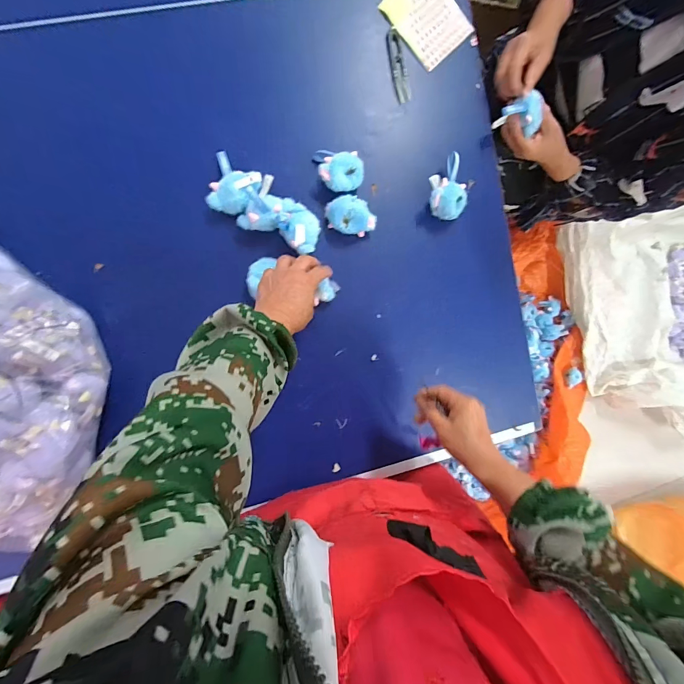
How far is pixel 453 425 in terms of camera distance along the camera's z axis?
419 millimetres

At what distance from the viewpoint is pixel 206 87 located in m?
0.57

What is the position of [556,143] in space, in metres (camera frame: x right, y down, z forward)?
(0.354, -0.327, 0.587)

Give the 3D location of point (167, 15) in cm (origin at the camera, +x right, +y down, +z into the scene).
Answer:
(-25.3, -47.3, 51.6)

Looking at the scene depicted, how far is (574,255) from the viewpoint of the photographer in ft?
3.58

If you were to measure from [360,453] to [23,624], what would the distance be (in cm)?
48.4

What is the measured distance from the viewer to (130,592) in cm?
13.6

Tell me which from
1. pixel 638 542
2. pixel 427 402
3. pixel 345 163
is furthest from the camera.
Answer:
pixel 638 542

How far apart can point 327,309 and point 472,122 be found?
0.37 meters

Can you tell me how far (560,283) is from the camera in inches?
45.87

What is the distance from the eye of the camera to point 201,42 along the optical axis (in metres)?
0.55

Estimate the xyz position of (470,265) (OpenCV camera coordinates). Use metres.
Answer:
(0.213, -0.127, 0.589)

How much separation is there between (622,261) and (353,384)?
113.7 centimetres

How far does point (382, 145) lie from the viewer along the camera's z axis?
1.809ft

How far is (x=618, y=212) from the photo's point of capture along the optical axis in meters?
0.67

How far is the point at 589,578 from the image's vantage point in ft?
0.76

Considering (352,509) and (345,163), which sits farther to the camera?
(345,163)

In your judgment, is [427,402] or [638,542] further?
[638,542]

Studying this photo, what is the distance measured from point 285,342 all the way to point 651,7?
70.9 centimetres

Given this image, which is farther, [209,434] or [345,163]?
[345,163]

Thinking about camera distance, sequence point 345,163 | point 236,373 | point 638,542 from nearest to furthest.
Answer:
1. point 236,373
2. point 345,163
3. point 638,542

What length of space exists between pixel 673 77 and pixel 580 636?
0.73 m

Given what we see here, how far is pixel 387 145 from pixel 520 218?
0.43m
